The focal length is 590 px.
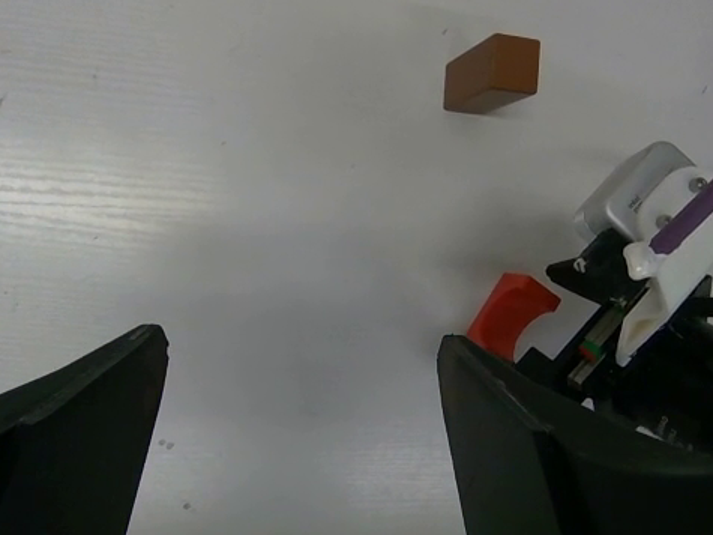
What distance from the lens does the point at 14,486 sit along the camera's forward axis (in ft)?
0.244

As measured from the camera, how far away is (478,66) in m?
0.337

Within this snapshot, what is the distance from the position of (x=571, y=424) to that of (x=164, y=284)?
0.285 metres

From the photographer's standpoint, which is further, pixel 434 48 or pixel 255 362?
pixel 434 48

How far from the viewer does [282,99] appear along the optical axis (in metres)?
0.349

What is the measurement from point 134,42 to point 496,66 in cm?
20.0

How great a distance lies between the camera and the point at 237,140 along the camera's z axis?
1.124 feet

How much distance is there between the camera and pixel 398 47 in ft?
1.207

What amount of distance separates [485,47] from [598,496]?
304mm

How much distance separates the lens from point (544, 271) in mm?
405

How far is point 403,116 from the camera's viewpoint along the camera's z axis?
0.371 m

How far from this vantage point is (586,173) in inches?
16.17

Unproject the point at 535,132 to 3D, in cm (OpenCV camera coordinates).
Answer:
(11.8, -8.9, 39.8)

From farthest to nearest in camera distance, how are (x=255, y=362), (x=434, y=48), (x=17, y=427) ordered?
(x=434, y=48) > (x=255, y=362) > (x=17, y=427)

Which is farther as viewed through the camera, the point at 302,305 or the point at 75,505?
the point at 302,305

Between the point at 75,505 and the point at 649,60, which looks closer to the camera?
the point at 75,505

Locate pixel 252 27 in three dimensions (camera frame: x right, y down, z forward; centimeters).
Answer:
(-6.1, -14.0, 34.2)

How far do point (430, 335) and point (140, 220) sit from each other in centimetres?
19.2

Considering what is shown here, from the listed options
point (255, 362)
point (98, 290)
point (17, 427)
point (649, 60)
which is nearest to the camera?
point (17, 427)

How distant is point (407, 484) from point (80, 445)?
0.320 m

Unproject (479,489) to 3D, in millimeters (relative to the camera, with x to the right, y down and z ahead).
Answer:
(23, 42, 112)

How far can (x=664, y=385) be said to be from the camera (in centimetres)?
25.5

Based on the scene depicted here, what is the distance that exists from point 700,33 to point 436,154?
222 mm
